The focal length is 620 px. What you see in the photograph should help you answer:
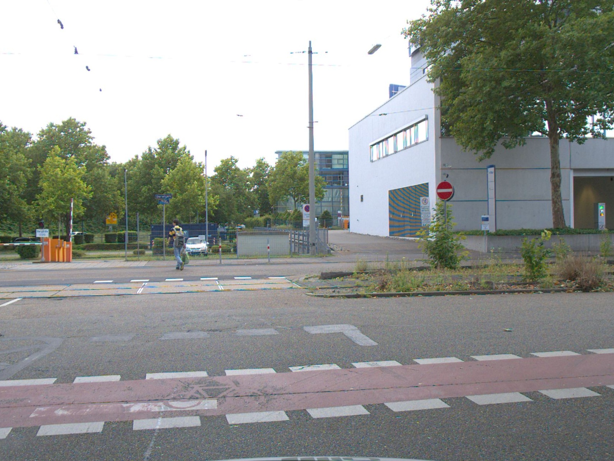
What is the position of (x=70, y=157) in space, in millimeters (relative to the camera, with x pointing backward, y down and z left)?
(-78005, -8768, 29909)

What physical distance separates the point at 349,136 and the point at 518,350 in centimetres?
5396

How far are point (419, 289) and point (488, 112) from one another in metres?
16.8

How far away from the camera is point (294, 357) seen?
719cm

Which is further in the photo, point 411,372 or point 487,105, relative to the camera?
point 487,105

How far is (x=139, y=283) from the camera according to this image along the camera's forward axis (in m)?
17.4

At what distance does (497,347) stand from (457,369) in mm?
1299

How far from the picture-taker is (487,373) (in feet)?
20.5

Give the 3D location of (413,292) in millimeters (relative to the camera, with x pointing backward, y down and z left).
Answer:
(-13235, 1246, -2273)

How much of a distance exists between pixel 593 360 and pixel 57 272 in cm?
2019

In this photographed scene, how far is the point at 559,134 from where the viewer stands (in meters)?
32.9

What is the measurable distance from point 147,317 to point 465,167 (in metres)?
30.2

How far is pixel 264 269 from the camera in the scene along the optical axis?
73.3ft

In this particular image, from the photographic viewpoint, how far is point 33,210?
71640 mm

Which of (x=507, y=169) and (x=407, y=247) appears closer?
(x=407, y=247)

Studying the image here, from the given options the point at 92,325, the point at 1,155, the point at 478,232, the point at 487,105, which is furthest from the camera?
the point at 1,155

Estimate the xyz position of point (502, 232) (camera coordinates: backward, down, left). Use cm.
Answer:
(-3117, 11, -981)

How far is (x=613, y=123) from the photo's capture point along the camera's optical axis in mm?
35596

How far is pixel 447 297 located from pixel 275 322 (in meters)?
4.55

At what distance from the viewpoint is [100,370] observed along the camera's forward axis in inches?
259

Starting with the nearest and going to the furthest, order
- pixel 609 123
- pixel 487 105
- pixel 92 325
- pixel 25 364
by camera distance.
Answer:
pixel 25 364, pixel 92 325, pixel 487 105, pixel 609 123

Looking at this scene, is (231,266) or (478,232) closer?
(231,266)

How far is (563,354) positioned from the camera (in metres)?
7.13
